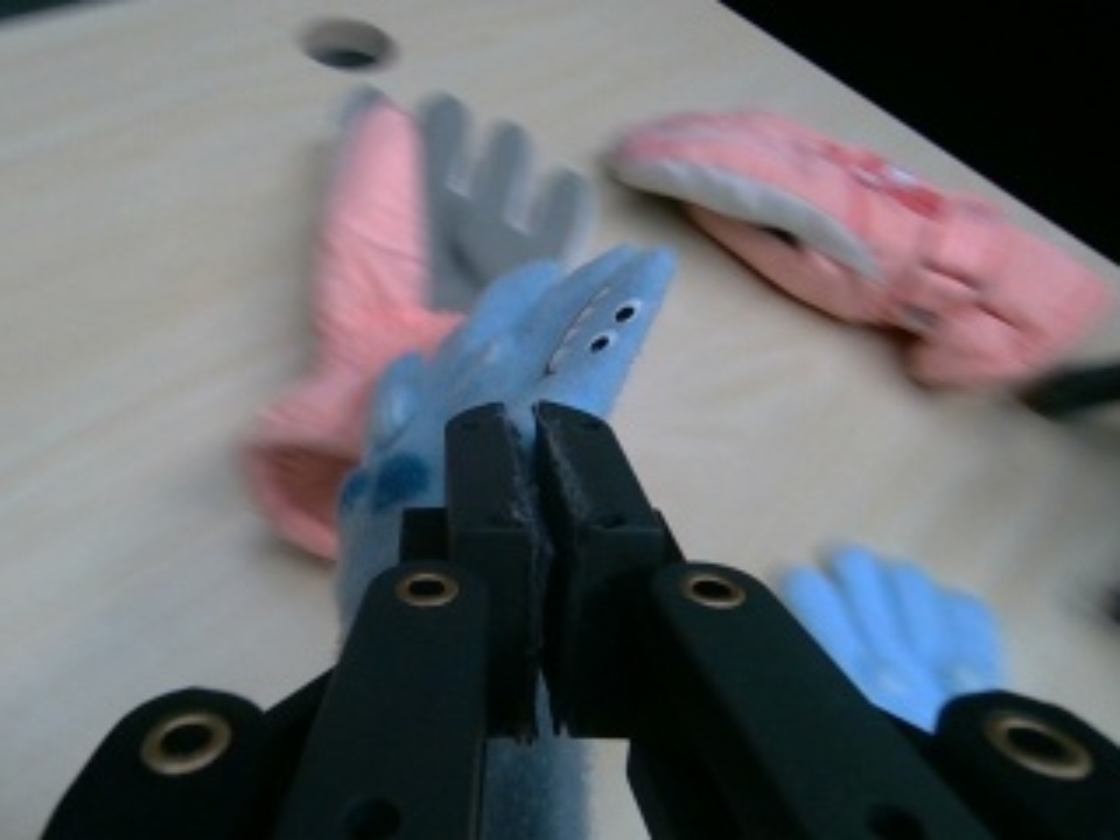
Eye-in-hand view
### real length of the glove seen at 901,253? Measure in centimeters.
17.6

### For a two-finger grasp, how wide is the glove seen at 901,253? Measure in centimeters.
7.1

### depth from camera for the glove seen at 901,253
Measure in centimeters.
31.0

